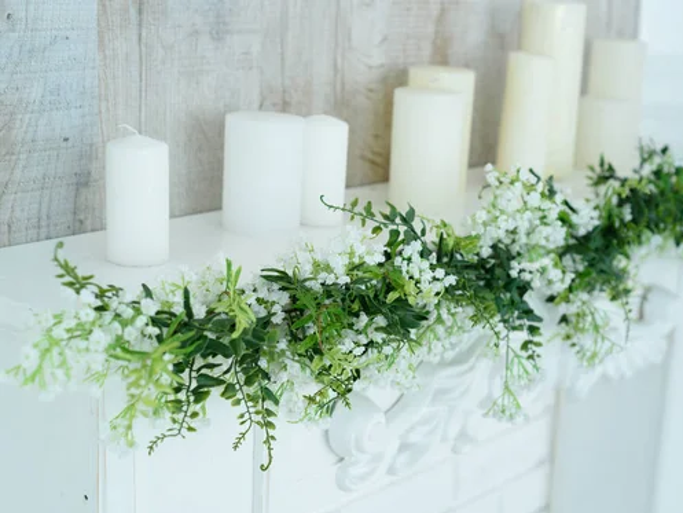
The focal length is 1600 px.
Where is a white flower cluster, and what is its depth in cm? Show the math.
Location: (87, 343)
Edge pixels: (18, 377), (157, 306)
Size in the image = √((157 - 18)² + (377 - 306)²) = 156 px
Physical size ≈ 13.9 cm
Distance from the camera = focal length · physical size / size in the image = 1600 · 13.9 / 156 = 142.6 cm
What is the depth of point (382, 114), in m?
2.003
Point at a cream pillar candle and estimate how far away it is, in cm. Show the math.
Location: (136, 201)
Edge pixels: (136, 134), (138, 266)
Size in the image = √((138 - 136)² + (266 - 134)²) = 132 px
Physical size ≈ 13.1 cm
Distance from the camera = focal length · physical size / size in the image = 1600 · 13.1 / 132 = 158.8 cm
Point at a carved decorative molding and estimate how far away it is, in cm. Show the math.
Location: (476, 391)
Edge pixels: (338, 454), (674, 297)
Size in the image = √((674 - 338)² + (454 - 297)²) = 371 px
Physical size ≈ 45.8 cm
Distance from the camera = focal length · physical size / size in the image = 1600 · 45.8 / 371 = 197.5 cm
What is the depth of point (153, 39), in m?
1.683
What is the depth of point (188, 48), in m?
1.725
